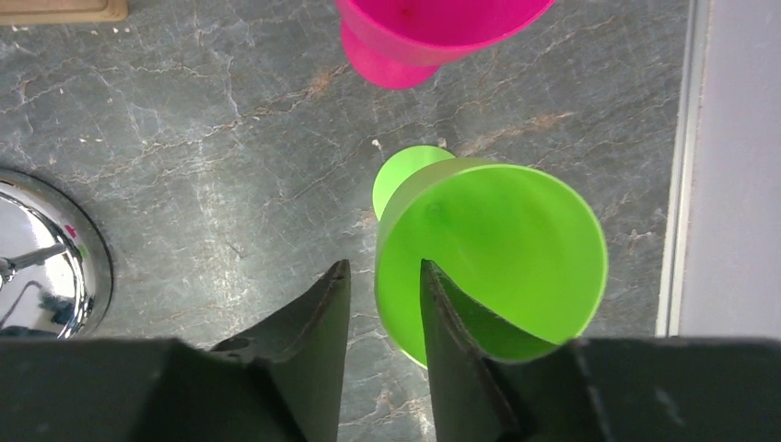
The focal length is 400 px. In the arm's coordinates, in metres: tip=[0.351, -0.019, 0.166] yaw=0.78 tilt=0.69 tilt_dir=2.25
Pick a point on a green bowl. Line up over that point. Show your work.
Green bowl: at (481, 215)
Where the gripper would land: (369, 205)
Error right in the picture ≈ 0.052 m
Error up in the picture ≈ 0.010 m, ignoring height (the point only appears below the landing spot because of the viewpoint)
Picture right, in the arm's axes = (cos(yaw), sin(yaw)) = (cos(0.78), sin(0.78)) = (0.711, 0.703)
Picture up, in the arm's axes = (-sin(yaw), cos(yaw)) = (-0.703, 0.711)
Move = error right × picture right + error up × picture up = 0.052 × (0.711, 0.703) + 0.010 × (-0.703, 0.711) = (0.030, 0.044) m
Target = tip + move = (0.351, -0.019) + (0.030, 0.044) = (0.381, 0.025) m
Distance to move = √(0.030² + 0.044²) = 0.053 m
Lined up before the move (within 0.02 m)? 0.053 ≥ 0.02, so no
